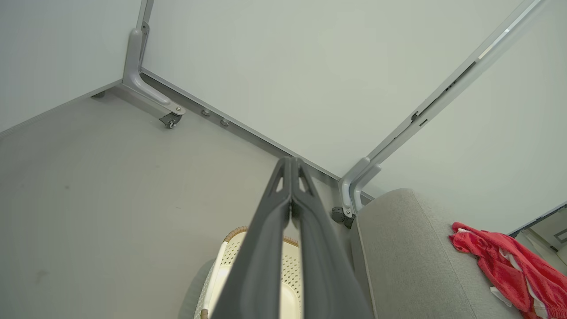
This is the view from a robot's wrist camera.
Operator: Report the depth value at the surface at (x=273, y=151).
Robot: Around 105.3 centimeters.
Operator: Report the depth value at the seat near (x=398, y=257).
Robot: Around 58.2 centimeters.
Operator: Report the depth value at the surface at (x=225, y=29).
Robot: Around 70.9 centimeters.
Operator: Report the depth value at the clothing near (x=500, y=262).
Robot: Around 46.7 centimeters.
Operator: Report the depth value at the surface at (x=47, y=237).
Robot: Around 40.3 centimeters.
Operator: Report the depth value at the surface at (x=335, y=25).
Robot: Around 67.8 centimeters.
